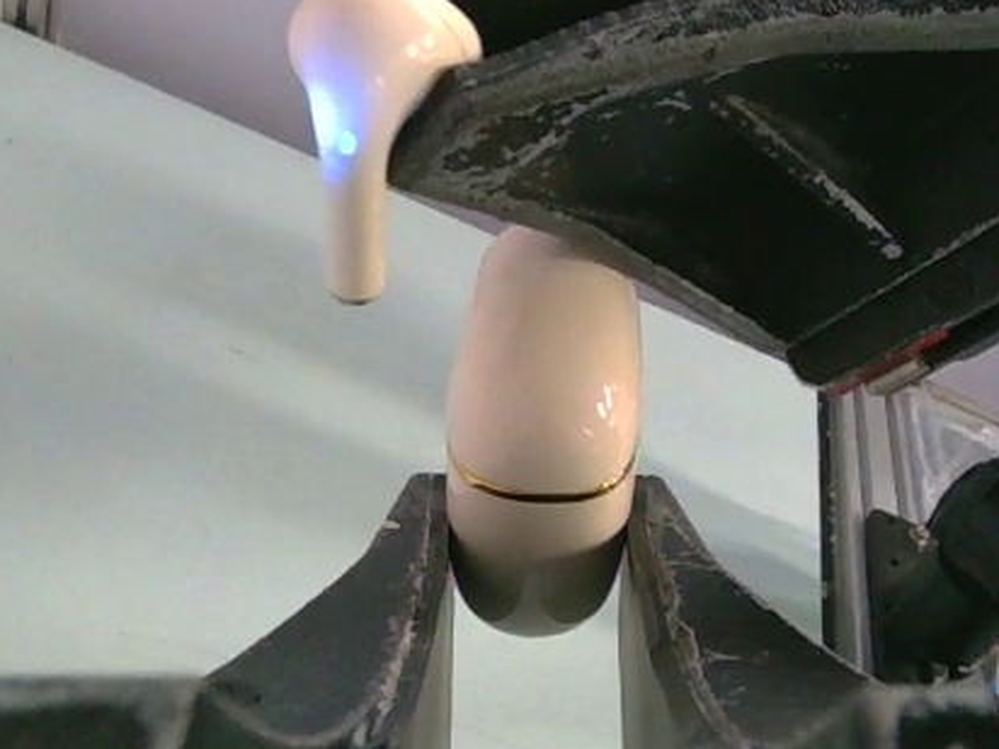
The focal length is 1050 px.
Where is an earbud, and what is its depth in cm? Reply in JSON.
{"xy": [544, 386], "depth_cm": 11.4}
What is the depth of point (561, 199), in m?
0.12
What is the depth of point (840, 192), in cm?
13.8
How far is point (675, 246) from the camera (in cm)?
13.7
